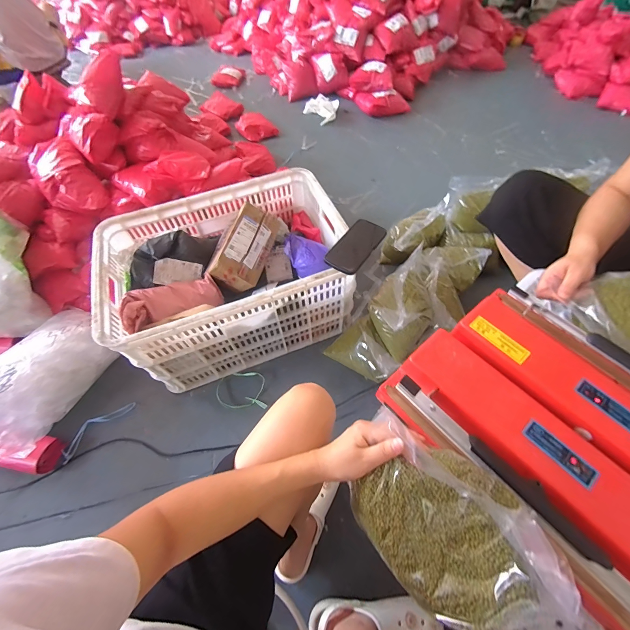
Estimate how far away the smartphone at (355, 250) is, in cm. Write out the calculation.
Edges: (373, 223), (336, 270)
Physical size across the view ≈ 13.9 cm
Apparent size = √((373 - 336)² + (270 - 223)²) = 60 px
Focal length ≈ 300 px
Distance = focal length × physical size / apparent size = 300 × 13.9 / 60 = 69.5 cm
